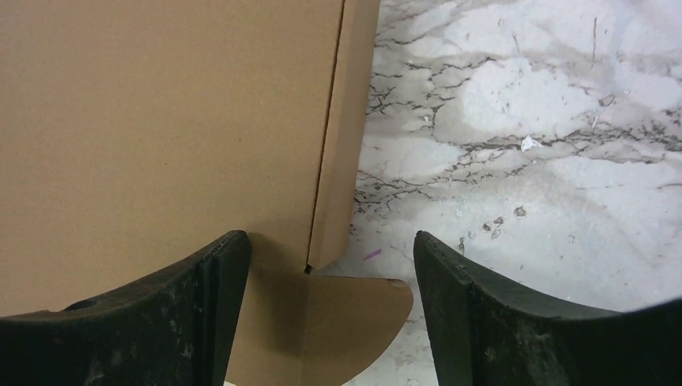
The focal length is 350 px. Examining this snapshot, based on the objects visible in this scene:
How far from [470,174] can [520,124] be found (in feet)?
0.12

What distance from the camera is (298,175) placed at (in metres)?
0.15

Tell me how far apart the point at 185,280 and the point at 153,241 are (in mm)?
86

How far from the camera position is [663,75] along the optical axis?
0.18 m

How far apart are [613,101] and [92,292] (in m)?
0.28

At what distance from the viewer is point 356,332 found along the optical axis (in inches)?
6.24

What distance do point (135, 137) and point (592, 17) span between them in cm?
24.2

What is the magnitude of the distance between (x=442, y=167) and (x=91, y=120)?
0.18 m

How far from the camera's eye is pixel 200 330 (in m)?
0.10

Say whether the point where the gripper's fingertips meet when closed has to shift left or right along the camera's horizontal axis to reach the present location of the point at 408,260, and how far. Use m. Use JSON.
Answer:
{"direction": "right", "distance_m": 0.043}

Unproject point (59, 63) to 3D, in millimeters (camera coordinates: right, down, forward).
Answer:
(-146, -68, 177)

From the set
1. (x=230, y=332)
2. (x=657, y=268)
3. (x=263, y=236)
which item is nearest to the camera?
(x=230, y=332)

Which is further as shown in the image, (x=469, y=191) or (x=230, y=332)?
(x=469, y=191)

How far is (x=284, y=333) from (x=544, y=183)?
0.15 m

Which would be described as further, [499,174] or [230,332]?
[499,174]

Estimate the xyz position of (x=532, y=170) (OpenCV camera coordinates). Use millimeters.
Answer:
(102, -13, 187)

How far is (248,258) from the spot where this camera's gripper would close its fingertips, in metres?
0.04

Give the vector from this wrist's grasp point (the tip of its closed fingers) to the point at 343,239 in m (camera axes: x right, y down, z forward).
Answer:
(0.006, 0.006, 0.044)

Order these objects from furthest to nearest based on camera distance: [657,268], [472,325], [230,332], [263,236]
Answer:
[657,268], [263,236], [230,332], [472,325]

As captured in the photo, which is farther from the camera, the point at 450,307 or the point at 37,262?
the point at 37,262

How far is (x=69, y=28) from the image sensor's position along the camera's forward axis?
176 millimetres

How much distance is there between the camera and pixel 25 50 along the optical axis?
7.18 inches

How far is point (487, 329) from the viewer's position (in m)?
0.07

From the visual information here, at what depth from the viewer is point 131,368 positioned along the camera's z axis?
0.07 metres

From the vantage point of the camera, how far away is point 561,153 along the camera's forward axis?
18.5 centimetres

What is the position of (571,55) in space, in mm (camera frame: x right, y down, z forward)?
(122, -75, 185)

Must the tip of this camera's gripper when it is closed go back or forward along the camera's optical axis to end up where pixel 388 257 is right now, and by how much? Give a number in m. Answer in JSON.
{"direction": "forward", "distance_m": 0.053}
